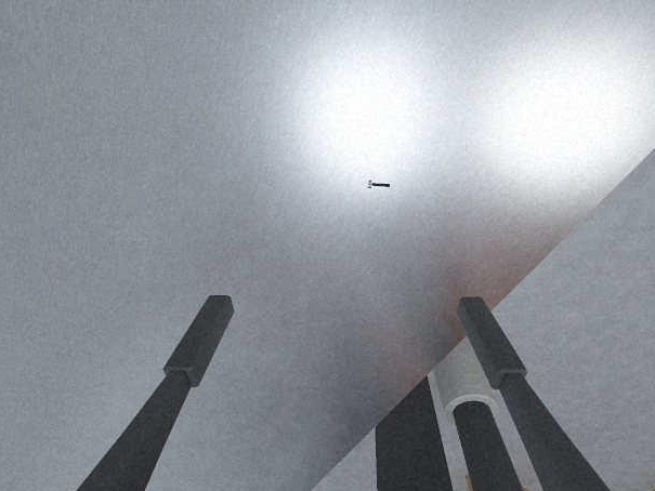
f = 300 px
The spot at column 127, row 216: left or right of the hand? left
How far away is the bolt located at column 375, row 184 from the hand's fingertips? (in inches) 10
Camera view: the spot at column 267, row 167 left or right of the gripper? left
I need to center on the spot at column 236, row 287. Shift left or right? left
